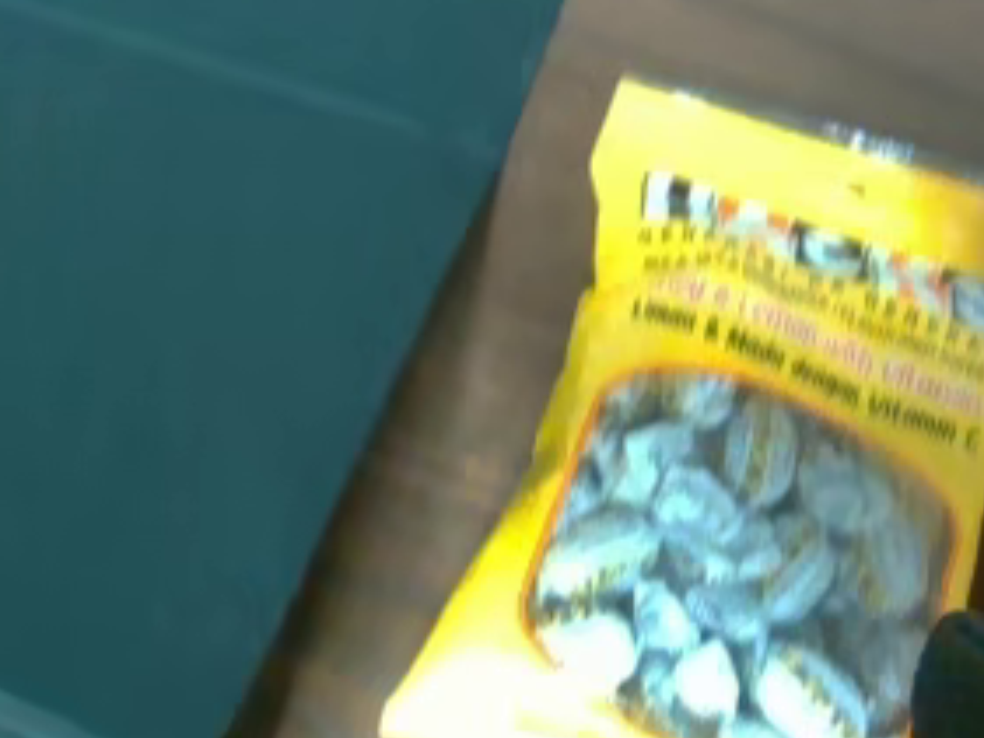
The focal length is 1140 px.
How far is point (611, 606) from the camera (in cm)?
23.4
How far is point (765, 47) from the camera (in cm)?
31.1
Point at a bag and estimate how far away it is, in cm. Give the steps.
Position in the image: (723, 564)
Opposite edges: (544, 427), (972, 572)
Size in the image = √((972 - 544)² + (572 - 427)²) = 452 px
Real size ≈ 9.2 cm
Distance = focal length × real size / size in the image = 1140 × 9.2 / 452 = 23.2 cm
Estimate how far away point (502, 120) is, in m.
0.307
